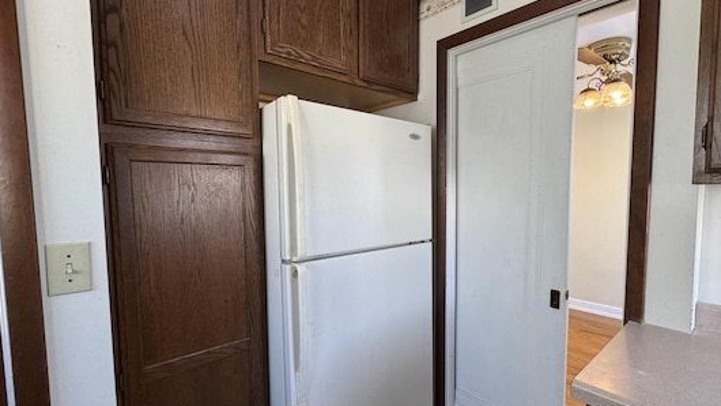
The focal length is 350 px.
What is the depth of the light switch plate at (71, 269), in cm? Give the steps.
Opposite edges: (68, 242), (68, 294)
True size ≈ 13.9 cm
Apparent size = 294 − 242 = 52 px
Distance from the camera = focal length × true size ÷ apparent size = 350 × 13.9 ÷ 52 = 93.6 cm
